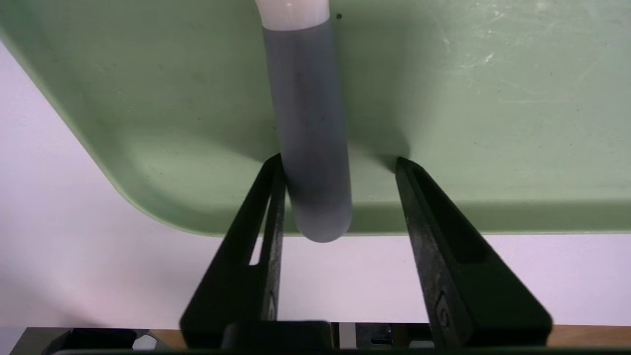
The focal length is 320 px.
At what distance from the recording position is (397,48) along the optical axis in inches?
3.55

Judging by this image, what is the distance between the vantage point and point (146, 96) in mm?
106

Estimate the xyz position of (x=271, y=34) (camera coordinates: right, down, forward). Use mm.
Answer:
(-10, -35, 76)

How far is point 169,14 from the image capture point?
87mm

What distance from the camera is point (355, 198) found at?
0.445 feet

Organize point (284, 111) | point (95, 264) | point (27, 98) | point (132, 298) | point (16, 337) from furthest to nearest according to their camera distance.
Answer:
point (16, 337) > point (132, 298) > point (95, 264) > point (27, 98) > point (284, 111)

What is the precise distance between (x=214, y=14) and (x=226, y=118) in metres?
0.034

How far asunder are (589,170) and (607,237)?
5.8 cm

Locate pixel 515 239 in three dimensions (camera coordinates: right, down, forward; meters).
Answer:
(0.099, 0.029, 0.156)

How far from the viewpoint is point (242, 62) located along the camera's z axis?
96 millimetres

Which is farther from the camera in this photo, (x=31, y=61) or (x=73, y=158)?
(x=73, y=158)

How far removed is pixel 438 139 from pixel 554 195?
6.1cm

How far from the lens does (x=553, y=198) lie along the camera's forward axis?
5.12 inches

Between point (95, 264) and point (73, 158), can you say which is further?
point (95, 264)

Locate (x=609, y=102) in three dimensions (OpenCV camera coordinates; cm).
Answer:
(9.3, -2.4, 9.9)

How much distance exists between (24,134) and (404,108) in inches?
5.68

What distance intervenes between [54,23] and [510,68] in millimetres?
132

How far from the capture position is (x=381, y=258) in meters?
0.173

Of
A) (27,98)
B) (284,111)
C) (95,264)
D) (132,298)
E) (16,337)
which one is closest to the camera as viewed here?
(284,111)

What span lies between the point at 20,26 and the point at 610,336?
1.209 ft

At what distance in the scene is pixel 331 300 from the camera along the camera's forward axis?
21.3 cm

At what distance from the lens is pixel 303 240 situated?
16.5 cm

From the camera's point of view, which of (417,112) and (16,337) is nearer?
(417,112)
